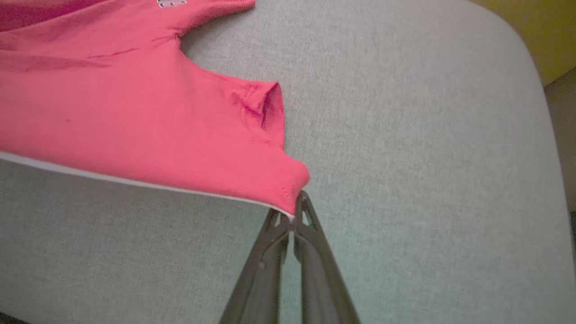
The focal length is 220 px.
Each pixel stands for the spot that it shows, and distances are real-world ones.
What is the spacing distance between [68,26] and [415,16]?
394 millimetres

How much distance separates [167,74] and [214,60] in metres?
0.053

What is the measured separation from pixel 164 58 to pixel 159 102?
5.8 cm

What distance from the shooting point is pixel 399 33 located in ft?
0.861

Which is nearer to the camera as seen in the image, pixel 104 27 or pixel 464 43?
pixel 104 27

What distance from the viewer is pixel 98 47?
0.197m

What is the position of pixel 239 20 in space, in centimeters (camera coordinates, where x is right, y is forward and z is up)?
(-5.6, 24.8, 18.2)

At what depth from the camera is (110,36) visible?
0.671 ft

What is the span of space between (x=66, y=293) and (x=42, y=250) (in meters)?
0.039

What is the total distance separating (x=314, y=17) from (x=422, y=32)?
0.136 m

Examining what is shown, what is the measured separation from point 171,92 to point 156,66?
0.038m

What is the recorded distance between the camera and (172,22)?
222 mm

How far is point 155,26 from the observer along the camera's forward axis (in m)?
0.217

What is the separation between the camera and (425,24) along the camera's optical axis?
0.912ft

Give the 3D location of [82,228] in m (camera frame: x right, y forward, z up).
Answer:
(-0.149, 0.155, -0.035)

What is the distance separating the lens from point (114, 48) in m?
0.201

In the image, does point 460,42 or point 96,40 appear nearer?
point 96,40

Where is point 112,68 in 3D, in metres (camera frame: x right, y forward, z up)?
(-0.157, 0.192, 0.100)

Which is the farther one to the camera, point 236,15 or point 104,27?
point 236,15

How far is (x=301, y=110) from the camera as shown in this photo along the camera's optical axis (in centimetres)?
20.0

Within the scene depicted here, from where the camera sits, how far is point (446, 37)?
0.868 ft
